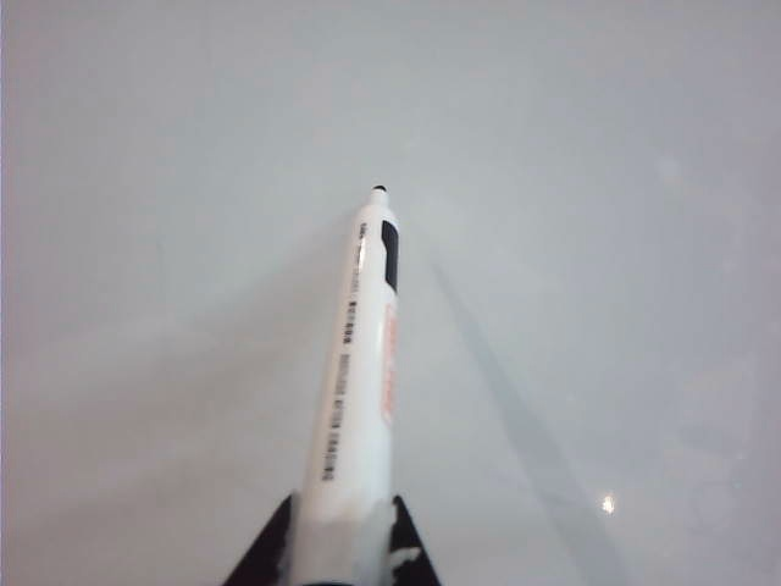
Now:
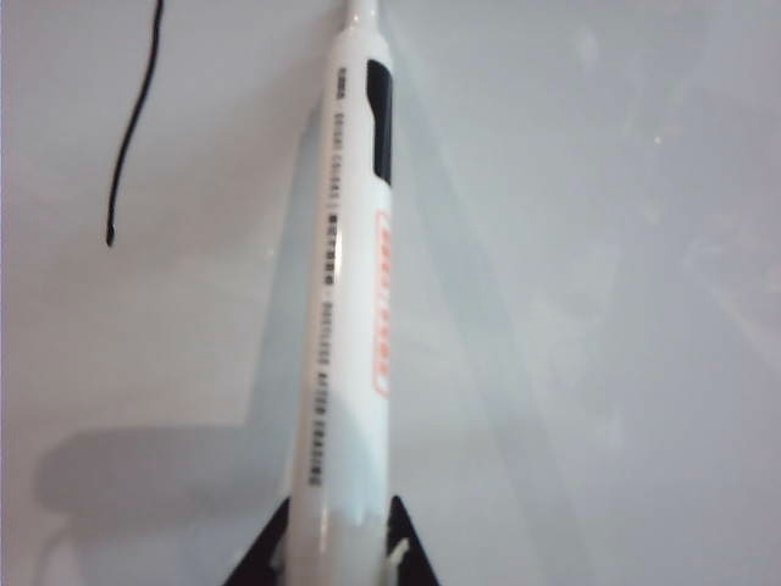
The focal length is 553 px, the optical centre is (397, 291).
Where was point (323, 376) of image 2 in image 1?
moved
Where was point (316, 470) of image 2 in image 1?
moved
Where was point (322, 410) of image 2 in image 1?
moved
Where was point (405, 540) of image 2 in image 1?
on the gripper
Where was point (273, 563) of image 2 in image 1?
on the gripper
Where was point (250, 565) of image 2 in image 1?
on the gripper
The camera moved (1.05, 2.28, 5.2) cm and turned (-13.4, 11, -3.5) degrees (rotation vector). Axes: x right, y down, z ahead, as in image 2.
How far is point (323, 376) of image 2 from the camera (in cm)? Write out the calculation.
Same point in image 1: it moved, so can't triangulate
Depth ≈ 9.0 cm
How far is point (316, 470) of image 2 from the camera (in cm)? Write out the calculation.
Same point in image 1: it moved, so can't triangulate
Depth ≈ 8.5 cm
